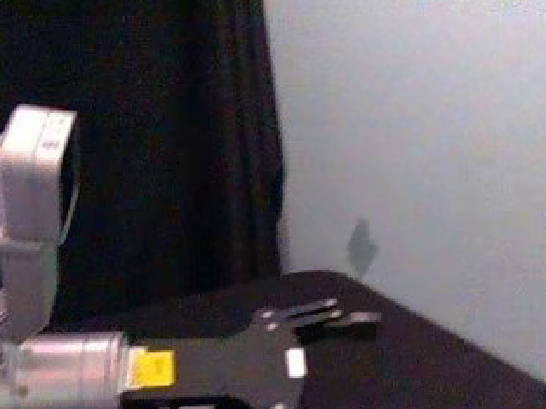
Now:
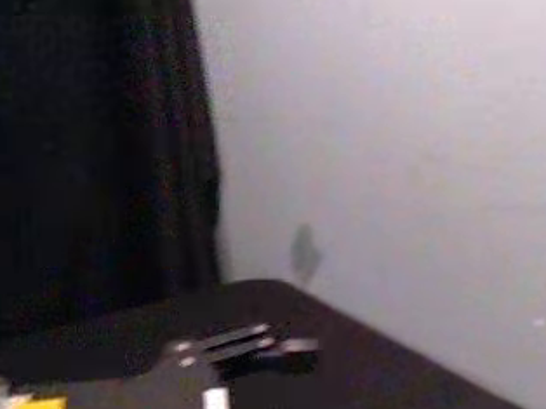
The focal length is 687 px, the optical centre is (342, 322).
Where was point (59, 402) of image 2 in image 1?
[170, 353]
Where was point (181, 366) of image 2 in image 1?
[267, 329]
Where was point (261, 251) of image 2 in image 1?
[320, 244]
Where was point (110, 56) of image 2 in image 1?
[187, 60]
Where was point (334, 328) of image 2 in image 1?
[387, 313]
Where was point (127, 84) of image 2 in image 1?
[202, 86]
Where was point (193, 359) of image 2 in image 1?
[277, 324]
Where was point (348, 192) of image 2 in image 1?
[403, 189]
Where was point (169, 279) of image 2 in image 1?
[233, 266]
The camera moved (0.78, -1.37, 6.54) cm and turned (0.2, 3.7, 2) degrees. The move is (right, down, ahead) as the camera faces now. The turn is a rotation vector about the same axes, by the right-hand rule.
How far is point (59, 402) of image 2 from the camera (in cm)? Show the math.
Match in image 1: (170, 353)
Lens distortion: small
With the camera's turn undone = (170, 353) rotated by (-0.2, -3.7, -2) degrees = (123, 363)
Shift in x = 123 − 59 = 64 px
Pixels from centre = 123 − 342 = -219 px
Depth = (focal length × move right − pixels from centre × move ahead) / shift = (687 × 0.78 − (-219) × 6.54) / 64 = (535.86 − (-1432.26)) / 64 = 1968.12 / 64 = 30.8 cm
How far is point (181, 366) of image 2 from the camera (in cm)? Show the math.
Match in image 1: (267, 329)
Lens distortion: small
With the camera's turn undone = (267, 329) rotated by (-0.2, -3.7, -2) degrees = (222, 335)
Shift in x = 222 − 181 = 41 px
Pixels from centre = 222 − 342 = -120 px
Depth = (focal length × move right − pixels from centre × move ahead) / shift = (687 × 0.78 − (-120) × 6.54) / 41 = (535.86 − (-784.8)) / 41 = 1320.66 / 41 = 32.2 cm
